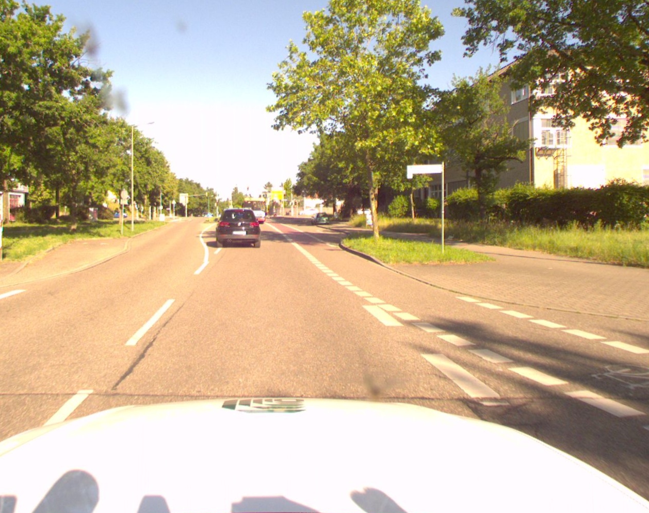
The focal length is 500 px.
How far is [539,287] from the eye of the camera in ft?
34.6

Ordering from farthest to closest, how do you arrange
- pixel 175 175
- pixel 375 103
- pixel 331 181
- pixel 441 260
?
pixel 175 175
pixel 331 181
pixel 375 103
pixel 441 260

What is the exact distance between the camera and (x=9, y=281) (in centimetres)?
1082

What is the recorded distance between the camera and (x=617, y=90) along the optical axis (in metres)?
17.3

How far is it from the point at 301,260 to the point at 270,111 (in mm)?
6882

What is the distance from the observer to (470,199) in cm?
3401

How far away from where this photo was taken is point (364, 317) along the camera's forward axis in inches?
299

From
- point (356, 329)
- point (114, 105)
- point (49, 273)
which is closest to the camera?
point (356, 329)

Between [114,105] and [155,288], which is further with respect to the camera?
[114,105]

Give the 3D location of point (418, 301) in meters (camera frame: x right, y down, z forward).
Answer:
(1.57, 0.74, 9.25)

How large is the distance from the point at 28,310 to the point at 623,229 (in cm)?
2206

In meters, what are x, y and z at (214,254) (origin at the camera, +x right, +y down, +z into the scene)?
(-3.93, -0.07, 17.25)

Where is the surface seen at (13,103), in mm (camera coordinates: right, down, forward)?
(-13680, -6566, 19796)

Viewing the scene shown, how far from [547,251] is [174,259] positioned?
12.2m

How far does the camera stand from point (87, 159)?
94.6 feet

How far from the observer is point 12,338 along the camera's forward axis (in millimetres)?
5919

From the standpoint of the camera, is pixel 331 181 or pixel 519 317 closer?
pixel 519 317

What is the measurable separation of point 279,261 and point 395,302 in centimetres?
700

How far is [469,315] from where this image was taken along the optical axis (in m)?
7.93

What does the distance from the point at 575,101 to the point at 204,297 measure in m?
15.1

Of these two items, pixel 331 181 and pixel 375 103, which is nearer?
pixel 375 103

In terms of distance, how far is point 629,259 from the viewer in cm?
1371

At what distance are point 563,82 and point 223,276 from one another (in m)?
15.0
